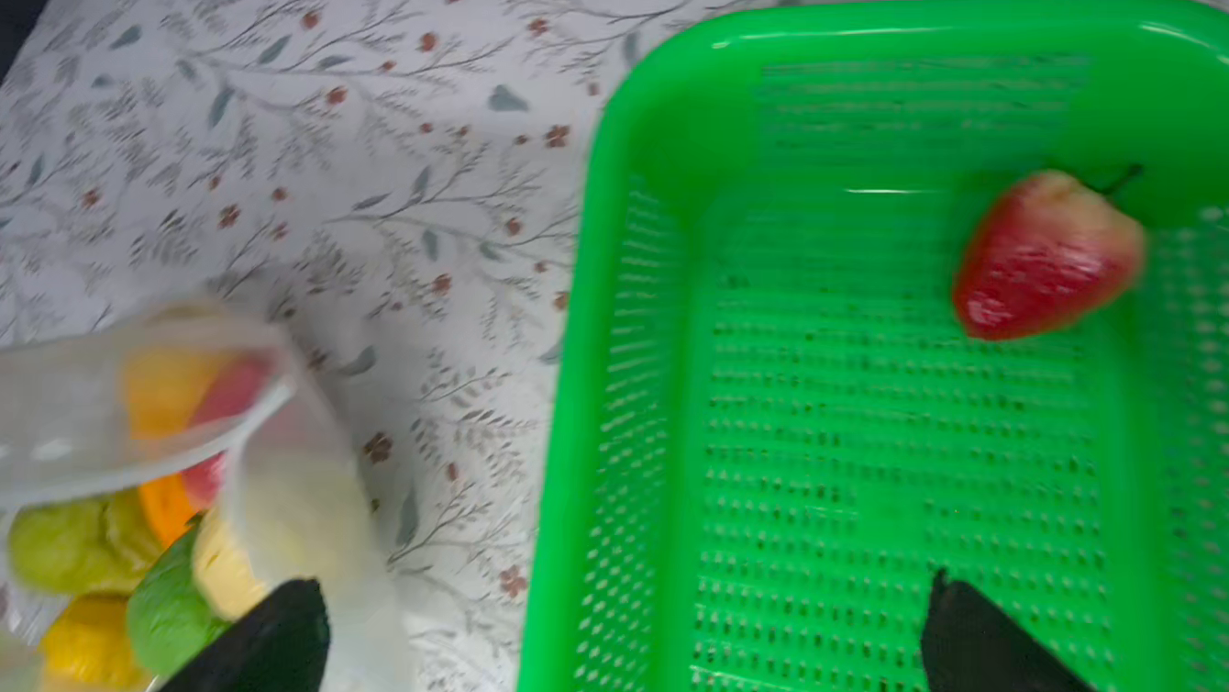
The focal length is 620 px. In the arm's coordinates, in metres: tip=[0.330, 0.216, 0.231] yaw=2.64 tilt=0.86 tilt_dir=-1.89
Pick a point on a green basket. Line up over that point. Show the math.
Green basket: pixel (1181, 474)
Going straight down, the gripper lands at: (718, 550)
Offset right in the picture ~ 0.187 m
Offset up in the picture ~ 0.026 m
Picture right, in the arm's axes = (cos(yaw), sin(yaw)) = (cos(2.64), sin(2.64)) = (-0.877, 0.481)
Picture up, in the arm's axes = (-sin(yaw), cos(yaw)) = (-0.481, -0.877)
Move = offset right * picture right + offset up * picture up = 0.187 * (-0.877, 0.481) + 0.026 * (-0.481, -0.877) = (-0.177, 0.067) m
Target = tip + move = (0.330, 0.216) + (-0.177, 0.067) = (0.153, 0.283) m
Length of the move = sqrt((-0.177)**2 + 0.067**2) = 0.189 m
Lined up before the move (within 0.02 m)? 0.189 >= 0.02, so no
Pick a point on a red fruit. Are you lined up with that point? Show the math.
Red fruit: pixel (1053, 257)
Going straight down, the gripper lands at: (718, 550)
Offset right in the picture ~ 0.149 m
Offset up in the picture ~ 0.105 m
Picture right, in the arm's axes = (cos(yaw), sin(yaw)) = (cos(2.64), sin(2.64)) = (-0.877, 0.481)
Picture up, in the arm's axes = (-sin(yaw), cos(yaw)) = (-0.481, -0.877)
Move = offset right * picture right + offset up * picture up = 0.149 * (-0.877, 0.481) + 0.105 * (-0.481, -0.877) = (-0.181, -0.020) m
Target = tip + move = (0.330, 0.216) + (-0.181, -0.020) = (0.149, 0.196) m
Length of the move = sqrt((-0.181)**2 + (-0.020)**2) = 0.182 m
Lined up (within 0.02 m)? 0.182 >= 0.02, so no
